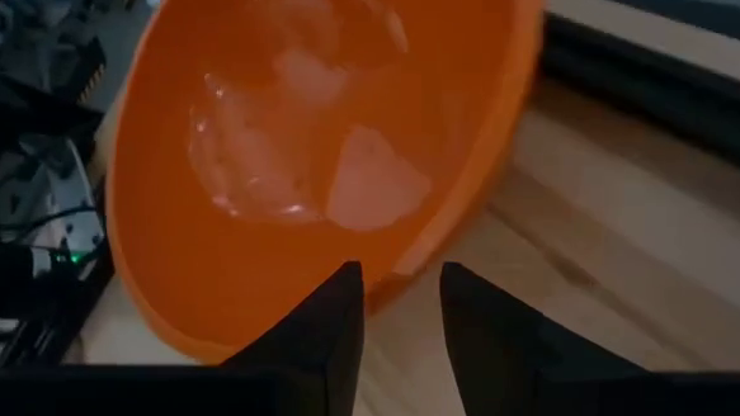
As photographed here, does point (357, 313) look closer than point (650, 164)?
Yes

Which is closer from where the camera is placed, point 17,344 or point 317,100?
point 317,100

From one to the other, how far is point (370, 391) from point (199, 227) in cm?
11.8

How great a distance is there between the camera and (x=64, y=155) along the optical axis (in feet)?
1.29

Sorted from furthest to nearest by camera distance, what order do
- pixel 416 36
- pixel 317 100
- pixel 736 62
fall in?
pixel 317 100, pixel 416 36, pixel 736 62

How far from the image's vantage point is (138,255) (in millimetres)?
185

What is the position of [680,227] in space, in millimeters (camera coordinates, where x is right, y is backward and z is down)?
(108, -144, 7)

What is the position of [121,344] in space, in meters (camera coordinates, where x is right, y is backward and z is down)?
(-0.204, -0.332, 0.112)

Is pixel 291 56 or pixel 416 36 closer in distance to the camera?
pixel 416 36

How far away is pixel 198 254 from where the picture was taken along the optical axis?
200 mm

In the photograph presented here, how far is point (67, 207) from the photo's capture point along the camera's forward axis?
0.37m

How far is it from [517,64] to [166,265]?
0.17 m

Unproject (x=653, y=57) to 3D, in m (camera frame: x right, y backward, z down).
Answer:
(0.103, -0.150, -0.055)

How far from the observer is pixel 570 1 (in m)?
0.17

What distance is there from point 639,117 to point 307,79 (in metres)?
0.16

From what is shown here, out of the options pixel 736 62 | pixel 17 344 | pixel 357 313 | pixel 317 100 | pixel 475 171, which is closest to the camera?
pixel 357 313

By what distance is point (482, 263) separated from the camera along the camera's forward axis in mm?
180

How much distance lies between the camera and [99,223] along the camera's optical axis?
34.7 centimetres

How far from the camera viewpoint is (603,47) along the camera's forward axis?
16.0 centimetres

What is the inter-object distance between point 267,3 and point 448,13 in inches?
4.36

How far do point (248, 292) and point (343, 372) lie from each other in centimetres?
13.1

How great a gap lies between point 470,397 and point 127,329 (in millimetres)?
336

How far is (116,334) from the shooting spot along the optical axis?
34.0 centimetres
